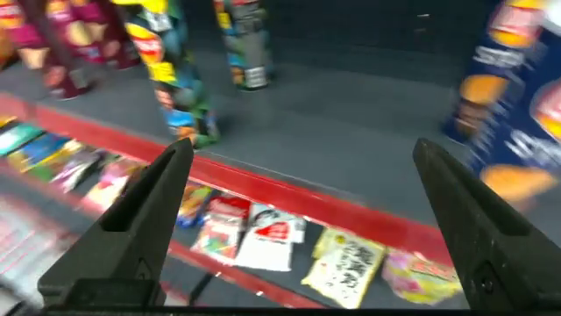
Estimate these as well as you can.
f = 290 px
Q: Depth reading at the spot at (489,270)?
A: 7.9 centimeters
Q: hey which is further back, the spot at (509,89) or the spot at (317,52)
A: the spot at (317,52)
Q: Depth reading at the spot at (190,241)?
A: 78.9 centimeters
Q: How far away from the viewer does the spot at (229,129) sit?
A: 44.4 centimeters
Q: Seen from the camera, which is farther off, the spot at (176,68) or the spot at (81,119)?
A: the spot at (81,119)
